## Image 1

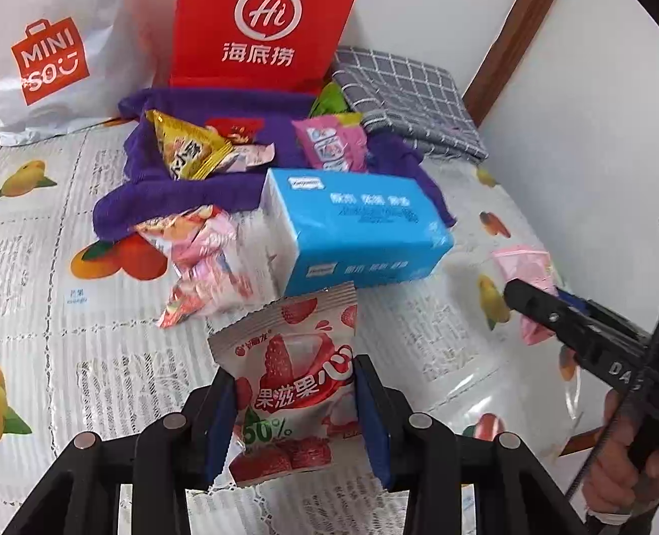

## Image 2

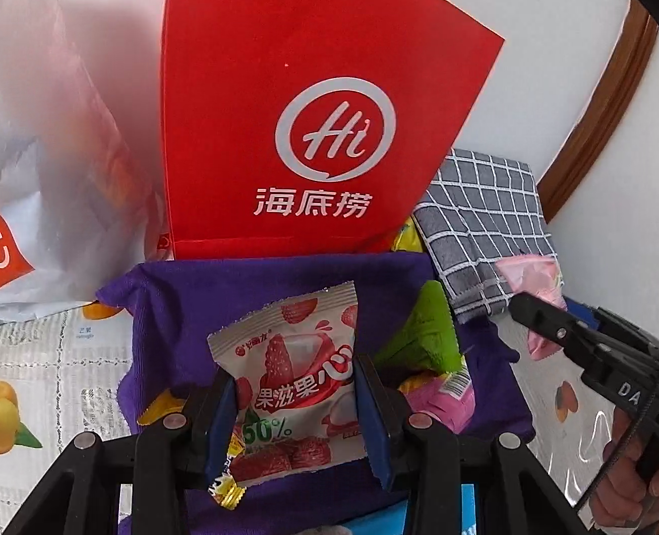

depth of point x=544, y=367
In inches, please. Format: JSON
{"answer_in": 13.4}
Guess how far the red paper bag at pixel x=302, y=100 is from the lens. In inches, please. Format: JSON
{"answer_in": 6.6}
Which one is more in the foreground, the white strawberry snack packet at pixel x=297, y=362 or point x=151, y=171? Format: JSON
{"answer": "white strawberry snack packet at pixel x=297, y=362"}
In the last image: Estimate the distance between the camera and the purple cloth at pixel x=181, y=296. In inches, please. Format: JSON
{"answer_in": 9.2}
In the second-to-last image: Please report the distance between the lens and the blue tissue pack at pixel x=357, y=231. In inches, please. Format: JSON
{"answer_in": 8.8}
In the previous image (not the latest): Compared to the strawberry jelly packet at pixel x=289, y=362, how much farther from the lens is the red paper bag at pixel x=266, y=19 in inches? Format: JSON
{"answer_in": 7.2}
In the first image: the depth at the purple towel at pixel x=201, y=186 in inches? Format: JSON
{"answer_in": 9.2}
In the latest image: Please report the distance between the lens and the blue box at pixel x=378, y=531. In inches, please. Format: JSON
{"answer_in": 5.1}
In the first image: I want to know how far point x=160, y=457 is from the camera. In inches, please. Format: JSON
{"answer_in": 2.2}
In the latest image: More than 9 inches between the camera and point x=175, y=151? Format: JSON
{"answer": false}
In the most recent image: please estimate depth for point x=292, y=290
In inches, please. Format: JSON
{"answer_in": 11.1}
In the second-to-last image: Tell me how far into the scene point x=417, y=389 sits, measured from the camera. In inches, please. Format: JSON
{"answer_in": 8.9}
